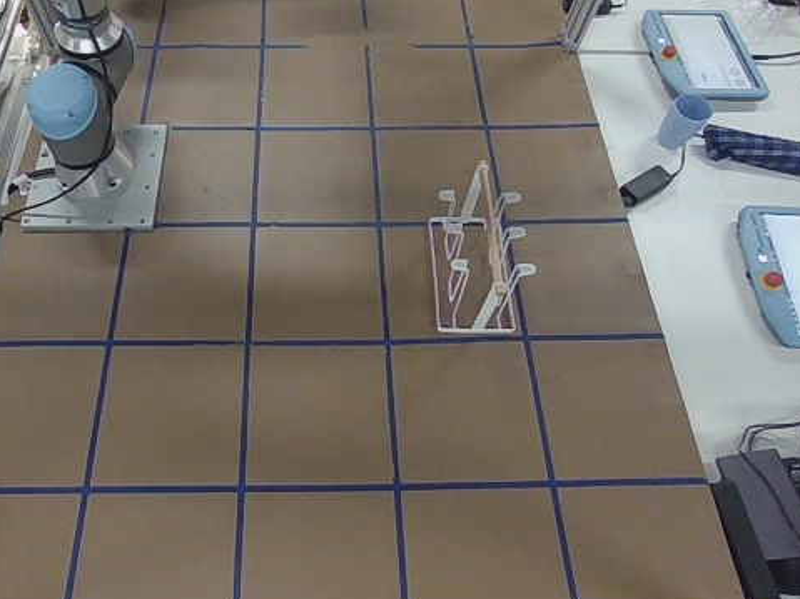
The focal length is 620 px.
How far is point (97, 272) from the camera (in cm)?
113.1
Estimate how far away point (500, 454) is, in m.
0.967
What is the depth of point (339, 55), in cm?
140.4
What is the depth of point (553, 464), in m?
0.957
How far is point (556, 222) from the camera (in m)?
1.180
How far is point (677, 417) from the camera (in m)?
0.992
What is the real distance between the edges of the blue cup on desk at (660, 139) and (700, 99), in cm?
11.4
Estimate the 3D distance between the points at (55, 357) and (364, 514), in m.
0.574
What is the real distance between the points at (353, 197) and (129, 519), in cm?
68.6
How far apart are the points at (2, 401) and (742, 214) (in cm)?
143.4
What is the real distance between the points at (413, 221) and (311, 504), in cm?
54.5
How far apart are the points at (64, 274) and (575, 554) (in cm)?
95.4
